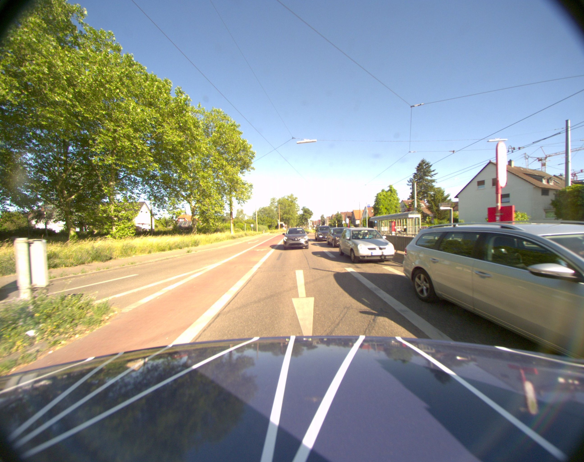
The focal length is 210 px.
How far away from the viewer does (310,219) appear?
2697 inches

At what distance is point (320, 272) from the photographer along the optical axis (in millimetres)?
7786

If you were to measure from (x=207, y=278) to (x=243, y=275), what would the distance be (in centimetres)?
126

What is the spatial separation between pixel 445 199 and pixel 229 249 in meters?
69.2

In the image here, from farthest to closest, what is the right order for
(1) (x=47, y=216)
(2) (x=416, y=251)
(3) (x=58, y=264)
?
(1) (x=47, y=216)
(3) (x=58, y=264)
(2) (x=416, y=251)

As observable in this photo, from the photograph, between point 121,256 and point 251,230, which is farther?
point 251,230

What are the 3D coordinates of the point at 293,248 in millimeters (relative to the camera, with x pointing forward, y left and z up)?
(16606, -12, -1222)

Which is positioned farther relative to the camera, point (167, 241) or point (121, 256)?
point (167, 241)

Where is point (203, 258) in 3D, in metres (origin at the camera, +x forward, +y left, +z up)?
(12.76, 5.60, -1.58)

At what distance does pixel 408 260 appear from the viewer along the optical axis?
14.7 ft

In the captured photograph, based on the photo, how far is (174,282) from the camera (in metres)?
6.99

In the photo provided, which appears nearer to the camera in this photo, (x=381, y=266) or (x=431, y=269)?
(x=431, y=269)

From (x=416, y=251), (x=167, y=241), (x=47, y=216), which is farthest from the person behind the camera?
(x=47, y=216)

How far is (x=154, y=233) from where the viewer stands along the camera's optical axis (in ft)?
131

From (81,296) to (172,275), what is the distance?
2.67 meters

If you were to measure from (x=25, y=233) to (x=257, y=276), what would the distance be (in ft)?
170

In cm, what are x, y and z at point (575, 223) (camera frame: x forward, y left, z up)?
(1784, -2454, 83)

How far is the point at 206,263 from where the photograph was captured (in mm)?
10972

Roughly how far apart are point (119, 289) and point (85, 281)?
287 centimetres

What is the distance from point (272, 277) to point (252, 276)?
2.67 feet

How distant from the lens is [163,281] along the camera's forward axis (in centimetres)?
721

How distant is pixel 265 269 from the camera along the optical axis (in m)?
8.58

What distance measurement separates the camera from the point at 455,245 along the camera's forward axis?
3.42 meters
